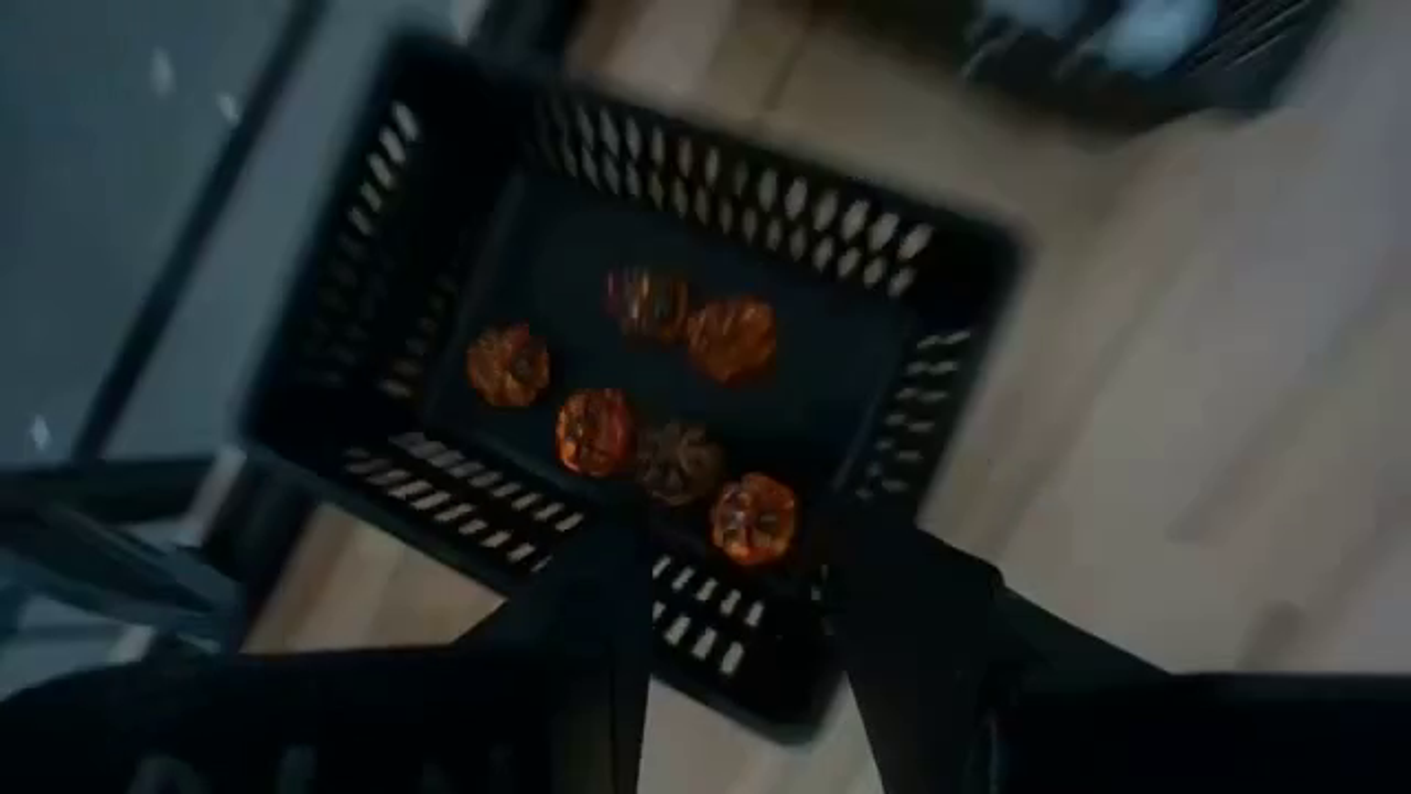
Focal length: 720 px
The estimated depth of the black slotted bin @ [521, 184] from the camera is 209 millimetres.
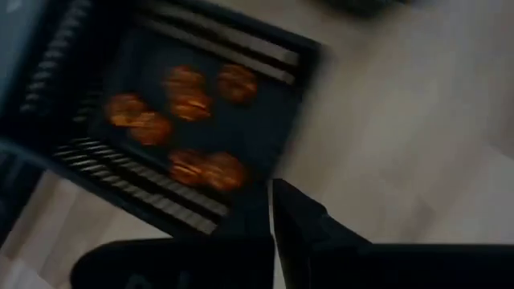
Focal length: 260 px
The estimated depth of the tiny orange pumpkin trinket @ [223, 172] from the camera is 167 millimetres.
